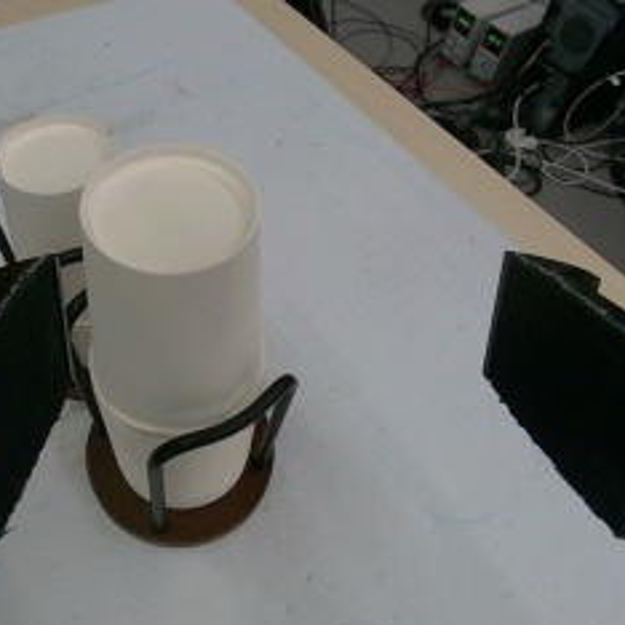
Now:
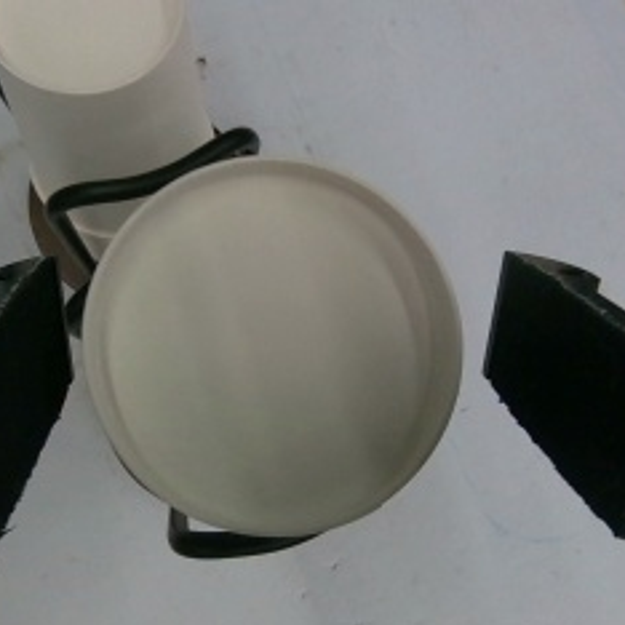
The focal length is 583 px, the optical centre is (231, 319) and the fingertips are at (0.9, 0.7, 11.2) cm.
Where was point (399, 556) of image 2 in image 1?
[362, 557]
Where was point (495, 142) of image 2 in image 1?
[352, 247]
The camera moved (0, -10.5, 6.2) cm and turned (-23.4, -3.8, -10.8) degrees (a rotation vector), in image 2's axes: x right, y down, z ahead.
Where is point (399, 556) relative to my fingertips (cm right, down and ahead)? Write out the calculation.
Match in image 1: (362, 557)
Lens distortion: small
Without the rotation = (362, 557) rotated by (23.4, 3.8, 10.8) degrees = (369, 332)
Parallax in y = 332 - 556 = -224 px
Pixels from centre = 332 - 319 = 13 px
Depth = (focal length · move down - pixels from centre · move ahead) / parallax = (583 · (-10.5) - 13 · 6.2) / (-224) = (-6121.5 - 80.6) / (-224) = -6202.1 / (-224) = 27.7 cm
Right of the camera = (x - centre x) · depth / focal length = (399 - 231) · 27.7 / 583 = 8.0 cm
Down from the camera = (y - centre y) · depth / focal length = (556 - 319) · 27.7 / 583 = 11.3 cm
Offset = (right, down, depth) - fingertips = (8.0, 11.3, 27.7) - (0.9, 0.7, 11.2) = (7.1, 10.6, 16.5) cm
Between the fingers? no
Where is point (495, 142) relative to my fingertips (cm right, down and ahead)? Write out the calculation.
Match in image 1: (352, 247)
Lens distortion: small
Without the rotation = (352, 247) rotated by (23.4, 3.8, 10.8) degrees = (452, 8)
Parallax in y = 8 - 142 = -134 px
Pixels from centre = 8 - 319 = -311 px
Depth = (focal length · move down - pixels from centre · move ahead) / parallax = (583 · (-10.5) - (-311) · 6.2) / (-134) = (-6121.5 - (-1928.2)) / (-134) = -4193.3 / (-134) = 31.3 cm
Right of the camera ≈ 14.3 cm
Down from the camera ≈ -9.6 cm
Offset = (right, down, depth) - fingertips = (14.3, -9.6, 31.3) - (0.9, 0.7, 11.2) = (13.4, -10.3, 20.1) cm
Between the fingers? no
